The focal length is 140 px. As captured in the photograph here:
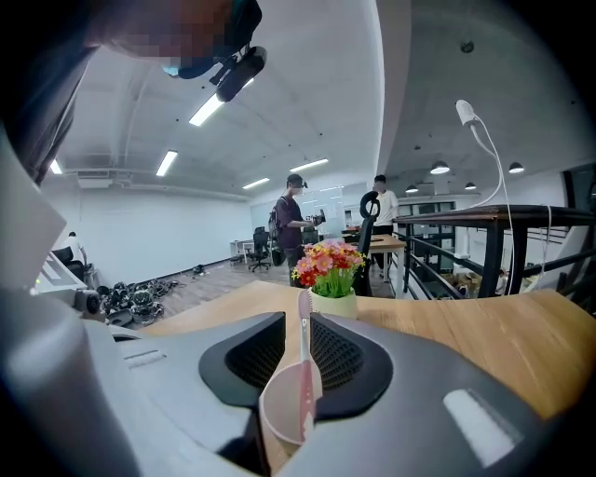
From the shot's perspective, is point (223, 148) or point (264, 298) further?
point (223, 148)

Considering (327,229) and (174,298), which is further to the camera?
(327,229)

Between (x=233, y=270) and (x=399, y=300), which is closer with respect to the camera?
(x=399, y=300)

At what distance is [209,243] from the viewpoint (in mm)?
4852

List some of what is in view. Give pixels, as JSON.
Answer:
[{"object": "cup", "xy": [282, 410]}, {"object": "toothbrush", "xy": [304, 359]}]

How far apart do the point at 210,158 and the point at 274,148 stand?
2.09 meters

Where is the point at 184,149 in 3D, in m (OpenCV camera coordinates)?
(-3.143, -2.600, 2.888)

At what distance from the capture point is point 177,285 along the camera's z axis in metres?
2.88

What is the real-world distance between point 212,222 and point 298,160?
4.03 m

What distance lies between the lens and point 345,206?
4.57 m

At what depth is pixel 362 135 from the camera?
10.762 ft

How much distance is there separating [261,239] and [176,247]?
315.8cm

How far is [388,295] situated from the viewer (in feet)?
5.19

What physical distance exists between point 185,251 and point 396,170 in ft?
27.68

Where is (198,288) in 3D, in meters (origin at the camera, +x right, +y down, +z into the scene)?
(-2.201, 1.025, 2.698)

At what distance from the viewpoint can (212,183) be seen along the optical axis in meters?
4.52

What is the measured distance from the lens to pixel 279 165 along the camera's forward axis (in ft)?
16.64

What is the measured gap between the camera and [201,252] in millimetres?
4595
